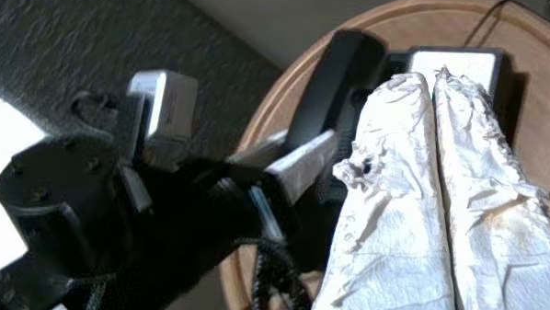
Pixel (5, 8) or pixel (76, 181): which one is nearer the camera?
pixel (76, 181)
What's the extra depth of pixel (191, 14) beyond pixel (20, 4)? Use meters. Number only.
0.177
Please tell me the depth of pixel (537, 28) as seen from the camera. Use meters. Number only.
0.490
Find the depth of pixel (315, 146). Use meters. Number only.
0.450
